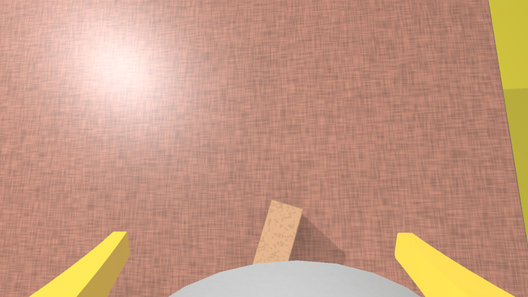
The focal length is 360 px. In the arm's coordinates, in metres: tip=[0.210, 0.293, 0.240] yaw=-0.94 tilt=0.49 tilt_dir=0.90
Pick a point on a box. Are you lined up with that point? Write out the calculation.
Box: pixel (278, 233)
Spot straight below the gripper: (279, 242)
Offset right in the picture ≈ -0.001 m
Offset up in the picture ≈ 0.009 m
Picture right, in the arm's axes = (cos(yaw), sin(yaw)) = (cos(-0.94), sin(-0.94)) = (0.590, -0.808)
Picture up, in the arm's axes = (-sin(yaw), cos(yaw)) = (0.808, 0.590)
Move = offset right × picture right + offset up × picture up = -0.001 × (0.590, -0.808) + 0.009 × (0.808, 0.590) = (0.007, 0.006) m
New position = tip + move = (0.210, 0.293) + (0.007, 0.006) = (0.217, 0.299) m
Distance to move = √(0.007² + 0.006²) = 0.009 m
Lined up (within 0.02 m)? 0.009 < 0.02, so yes
